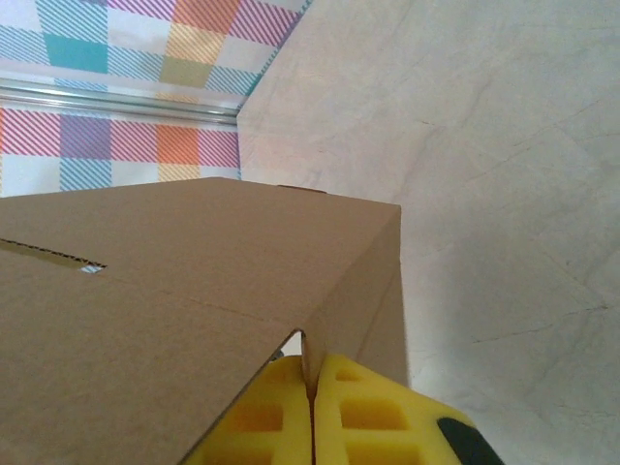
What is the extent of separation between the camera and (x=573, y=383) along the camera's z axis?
9.36 inches

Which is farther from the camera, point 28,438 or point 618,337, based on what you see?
point 618,337

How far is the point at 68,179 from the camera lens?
714mm

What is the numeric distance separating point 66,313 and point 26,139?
0.80 m

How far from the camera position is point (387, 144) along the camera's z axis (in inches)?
15.42

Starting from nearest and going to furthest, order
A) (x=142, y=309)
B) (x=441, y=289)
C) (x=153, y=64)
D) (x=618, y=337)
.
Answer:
1. (x=142, y=309)
2. (x=618, y=337)
3. (x=441, y=289)
4. (x=153, y=64)

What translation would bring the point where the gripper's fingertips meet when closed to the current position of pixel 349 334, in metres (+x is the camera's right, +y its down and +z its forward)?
(0.011, -0.007, 0.012)

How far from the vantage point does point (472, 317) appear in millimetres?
305

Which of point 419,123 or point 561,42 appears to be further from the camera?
point 419,123

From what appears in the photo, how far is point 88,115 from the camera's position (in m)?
0.75

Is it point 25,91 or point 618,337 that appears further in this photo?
point 25,91

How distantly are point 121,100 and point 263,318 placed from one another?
82.9 centimetres

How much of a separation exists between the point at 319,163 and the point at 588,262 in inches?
13.55

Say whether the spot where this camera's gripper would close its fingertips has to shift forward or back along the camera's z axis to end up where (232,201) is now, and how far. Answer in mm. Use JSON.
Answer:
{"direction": "forward", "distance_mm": 76}

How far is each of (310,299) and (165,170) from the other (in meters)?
0.79

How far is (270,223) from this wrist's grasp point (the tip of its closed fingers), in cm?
6.2

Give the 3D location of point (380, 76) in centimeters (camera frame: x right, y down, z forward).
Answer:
(7.9, -16.6, 39.9)

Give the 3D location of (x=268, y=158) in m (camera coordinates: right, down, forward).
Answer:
(-0.065, -0.134, 0.675)

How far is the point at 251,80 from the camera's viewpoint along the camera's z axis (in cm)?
75.6

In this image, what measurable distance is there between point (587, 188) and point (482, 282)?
0.10 m

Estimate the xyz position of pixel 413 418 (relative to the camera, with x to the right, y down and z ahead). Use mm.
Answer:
(18, 31, 64)

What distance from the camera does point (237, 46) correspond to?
2.132ft

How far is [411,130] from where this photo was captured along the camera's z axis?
0.36 metres

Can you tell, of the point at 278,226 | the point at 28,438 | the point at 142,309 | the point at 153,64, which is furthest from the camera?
the point at 153,64

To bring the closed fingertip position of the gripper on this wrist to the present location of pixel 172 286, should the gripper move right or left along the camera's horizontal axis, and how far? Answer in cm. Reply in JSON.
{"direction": "left", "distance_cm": 3.1}

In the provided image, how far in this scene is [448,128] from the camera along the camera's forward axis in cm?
32.2

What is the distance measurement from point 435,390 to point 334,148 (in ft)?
0.98
